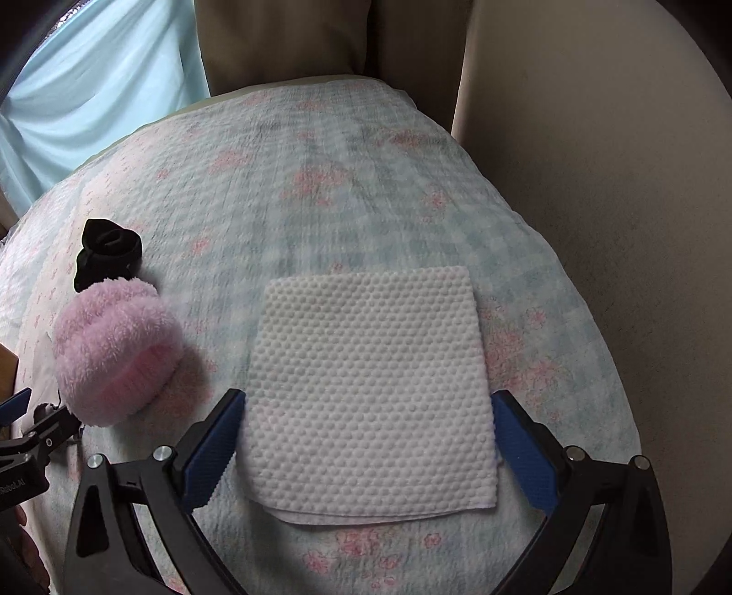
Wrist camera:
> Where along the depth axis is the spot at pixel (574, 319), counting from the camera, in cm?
10.8 cm
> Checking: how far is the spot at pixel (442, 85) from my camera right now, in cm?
42.2 cm
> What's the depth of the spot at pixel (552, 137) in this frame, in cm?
25.6 cm
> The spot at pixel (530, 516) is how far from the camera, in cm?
7.8 cm
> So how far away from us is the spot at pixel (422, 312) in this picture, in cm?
12.0 cm
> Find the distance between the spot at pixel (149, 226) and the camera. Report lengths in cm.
17.3 cm
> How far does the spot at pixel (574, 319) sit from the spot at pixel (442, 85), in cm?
57.2 cm
